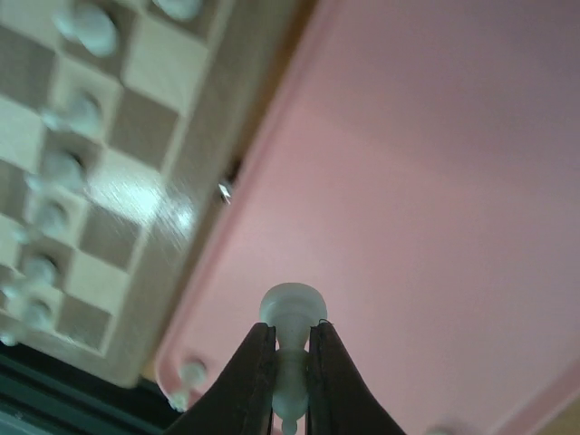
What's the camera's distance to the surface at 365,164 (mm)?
The depth is 178 mm.
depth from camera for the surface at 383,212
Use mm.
That's 185 mm.
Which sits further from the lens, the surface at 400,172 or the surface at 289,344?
It's the surface at 400,172.
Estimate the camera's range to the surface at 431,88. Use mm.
That's 162 mm.
